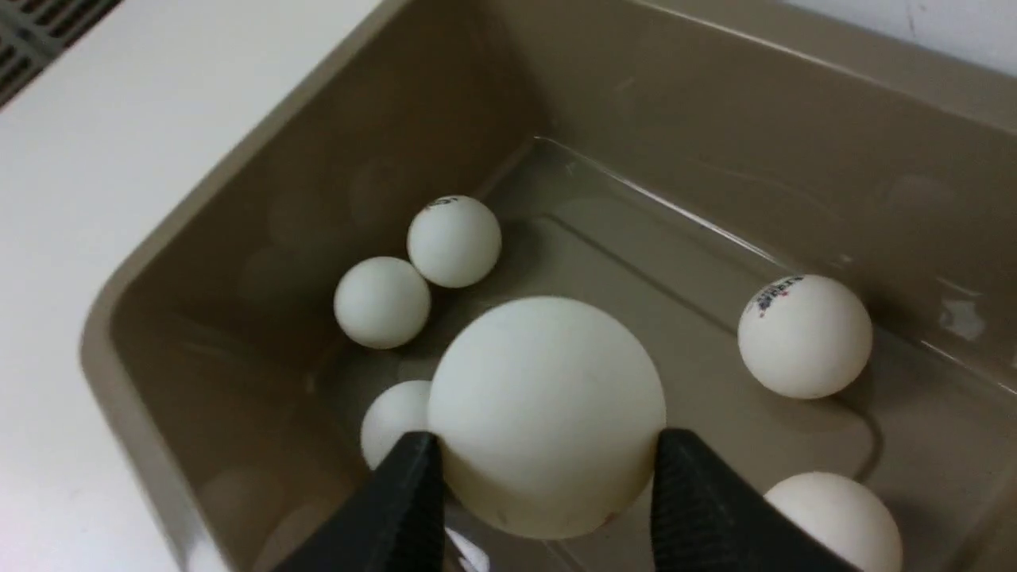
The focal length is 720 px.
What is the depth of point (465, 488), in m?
0.11
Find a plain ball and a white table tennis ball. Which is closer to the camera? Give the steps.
Plain ball: pixel (835, 509), depth ≈ 19.2 cm
White table tennis ball: pixel (545, 407), depth ≈ 10.9 cm
Compare the depths: 10.9 < 19.2
Answer: white table tennis ball
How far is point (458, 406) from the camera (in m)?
0.11
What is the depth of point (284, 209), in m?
0.28
